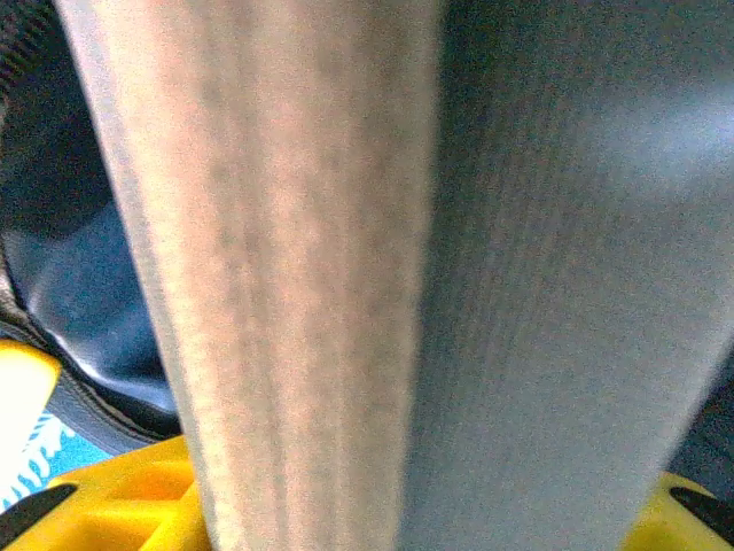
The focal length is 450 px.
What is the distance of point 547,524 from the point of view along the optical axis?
2.24 inches

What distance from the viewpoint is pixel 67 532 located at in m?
0.054

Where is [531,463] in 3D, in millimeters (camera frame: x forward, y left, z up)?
(56, -21, -24)

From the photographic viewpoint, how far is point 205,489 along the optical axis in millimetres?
60

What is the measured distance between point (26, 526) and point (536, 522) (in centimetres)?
6.4

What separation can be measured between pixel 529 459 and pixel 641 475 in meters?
0.016

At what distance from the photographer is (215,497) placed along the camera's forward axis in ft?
0.193

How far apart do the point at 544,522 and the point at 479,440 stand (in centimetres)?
1.5

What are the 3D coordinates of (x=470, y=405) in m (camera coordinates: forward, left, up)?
(0.053, -0.013, -0.015)

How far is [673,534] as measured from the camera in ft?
0.179

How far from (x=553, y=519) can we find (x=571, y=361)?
0.022m

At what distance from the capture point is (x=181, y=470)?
0.234 ft

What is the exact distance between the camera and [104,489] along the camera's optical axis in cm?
6.3

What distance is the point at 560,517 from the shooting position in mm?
57

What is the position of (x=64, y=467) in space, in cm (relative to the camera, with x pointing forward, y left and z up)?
(65.2, 43.9, -28.1)

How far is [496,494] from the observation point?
0.187 ft
